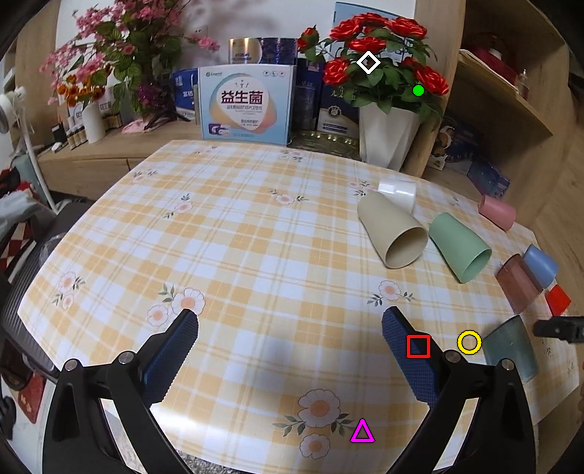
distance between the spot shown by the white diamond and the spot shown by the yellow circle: 50.5 cm
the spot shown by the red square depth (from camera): 7.3 cm
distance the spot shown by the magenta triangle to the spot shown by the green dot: 56.6 cm
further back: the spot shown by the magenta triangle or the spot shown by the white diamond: The spot shown by the white diamond
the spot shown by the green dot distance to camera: 35.1 cm
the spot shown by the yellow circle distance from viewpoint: 21.1 cm
